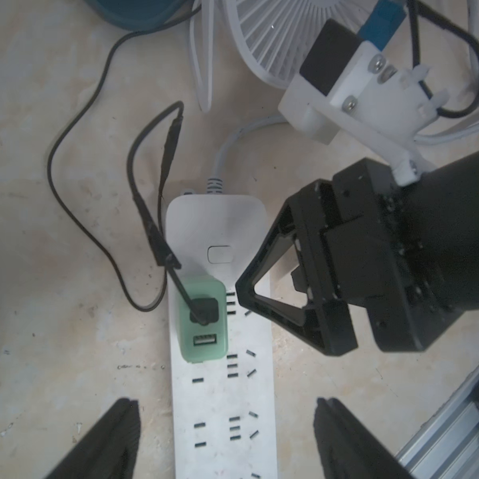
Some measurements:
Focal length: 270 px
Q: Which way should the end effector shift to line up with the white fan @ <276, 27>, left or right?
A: right
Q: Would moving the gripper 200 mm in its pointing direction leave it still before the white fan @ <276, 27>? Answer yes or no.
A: no
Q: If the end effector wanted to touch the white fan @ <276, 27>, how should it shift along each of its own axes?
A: 38 mm to the right, 125 mm up, 141 mm forward
